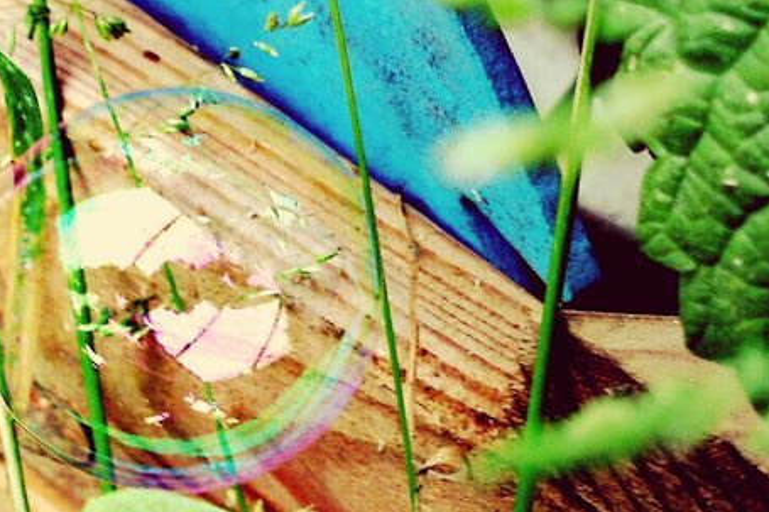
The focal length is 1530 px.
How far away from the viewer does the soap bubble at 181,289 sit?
19 centimeters
